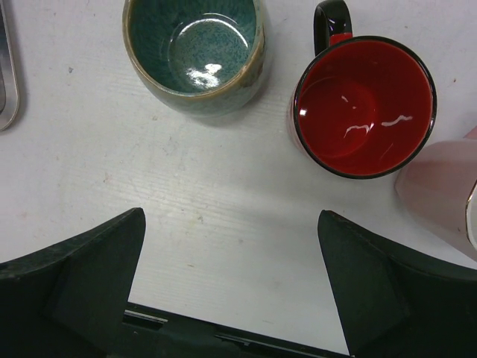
> If the camera had to dodge the red mug at (363, 111), which way should it dodge, left or right?
[a] left [b] right
a
> If the camera image were flipped horizontally, on which side of the red mug at (363, 111) would the pink mug at (436, 186) appear, left or right?
[a] right [b] left
b
> Looking from the bottom of the picture upward, is the red mug at (363, 111) seen earlier than the pink mug at (436, 186)?
[a] yes [b] no
b
